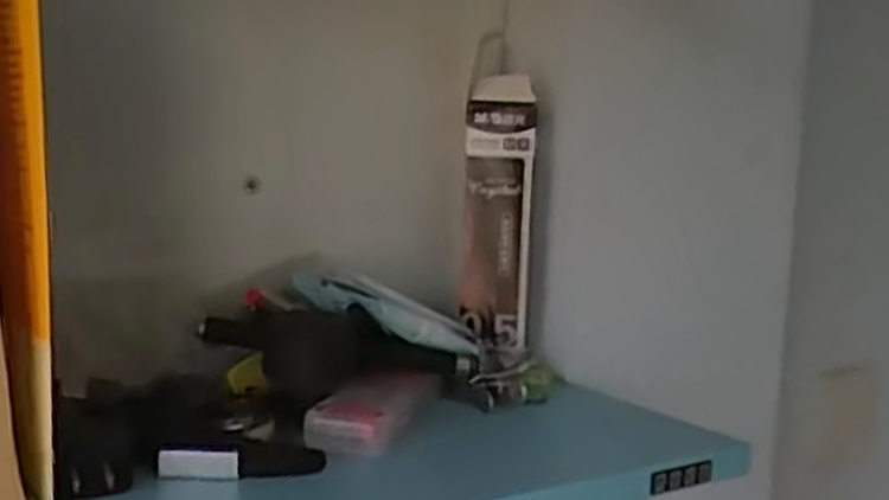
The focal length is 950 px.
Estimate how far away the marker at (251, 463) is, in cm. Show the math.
Edge pixels: (157, 465), (325, 456)
Real span across the view ≈ 7.6 cm
Span in the image = √((325 − 157)² + (465 − 456)²) = 168 px
Distance from the camera = focal length × real span ÷ span in the image = 950 × 7.6 ÷ 168 = 43.0 cm
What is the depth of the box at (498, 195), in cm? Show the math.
Edge pixels: (508, 73), (499, 347)
Real span across the view ≈ 18.5 cm
Span in the image = √((508 − 499)² + (347 − 73)²) = 274 px
Distance from the camera = focal length × real span ÷ span in the image = 950 × 18.5 ÷ 274 = 64.1 cm
